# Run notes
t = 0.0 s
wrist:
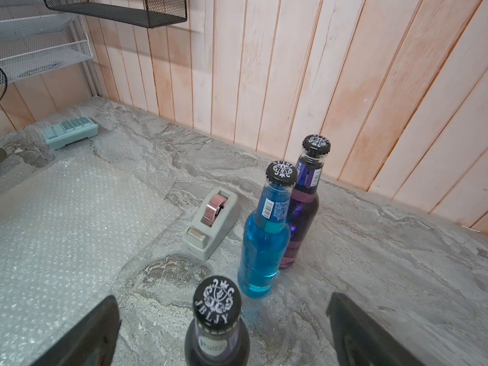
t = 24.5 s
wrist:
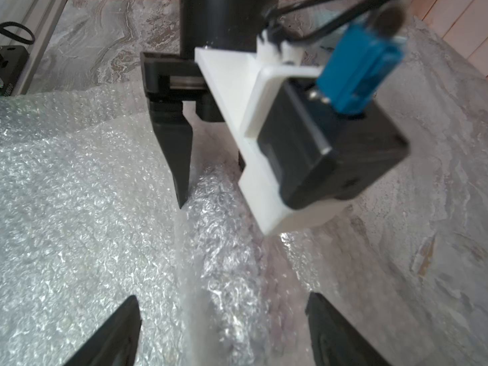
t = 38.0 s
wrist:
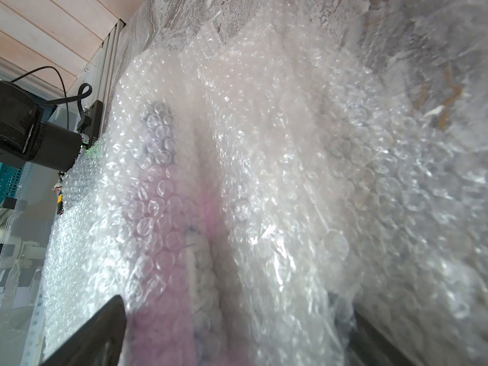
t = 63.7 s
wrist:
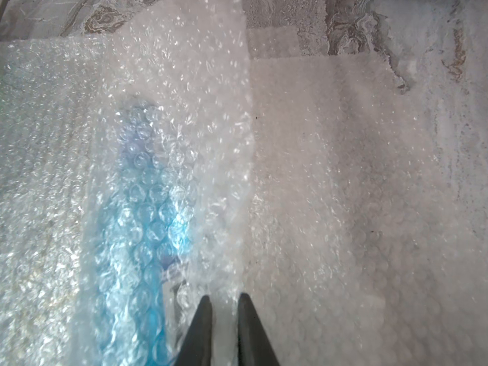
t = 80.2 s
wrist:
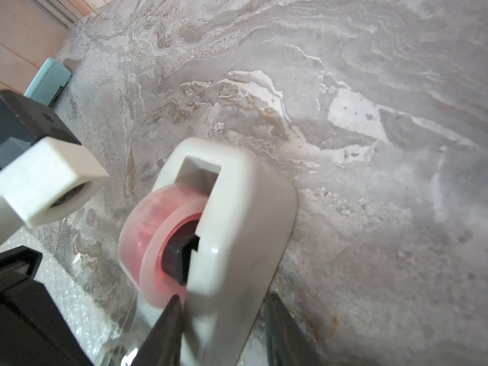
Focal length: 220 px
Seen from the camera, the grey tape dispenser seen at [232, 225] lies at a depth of 81 mm.
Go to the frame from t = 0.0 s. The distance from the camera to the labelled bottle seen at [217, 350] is 140 mm.
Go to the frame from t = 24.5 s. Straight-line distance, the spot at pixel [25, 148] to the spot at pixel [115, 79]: 138 mm.
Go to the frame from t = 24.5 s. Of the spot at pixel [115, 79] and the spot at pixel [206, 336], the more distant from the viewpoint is the spot at pixel [115, 79].
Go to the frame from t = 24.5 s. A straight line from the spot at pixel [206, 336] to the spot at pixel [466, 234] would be 266 mm long.
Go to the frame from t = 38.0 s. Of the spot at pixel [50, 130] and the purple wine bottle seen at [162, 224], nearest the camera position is the purple wine bottle seen at [162, 224].
